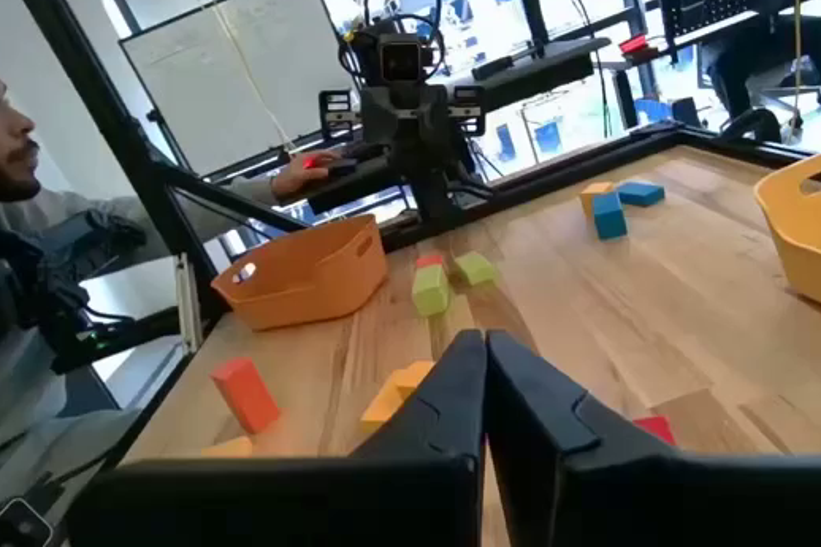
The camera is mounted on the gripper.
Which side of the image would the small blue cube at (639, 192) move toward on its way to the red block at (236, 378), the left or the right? left
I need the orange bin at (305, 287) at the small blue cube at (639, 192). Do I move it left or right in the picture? right
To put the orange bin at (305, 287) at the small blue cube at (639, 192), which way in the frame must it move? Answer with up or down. up
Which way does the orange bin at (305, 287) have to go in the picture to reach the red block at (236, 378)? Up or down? down
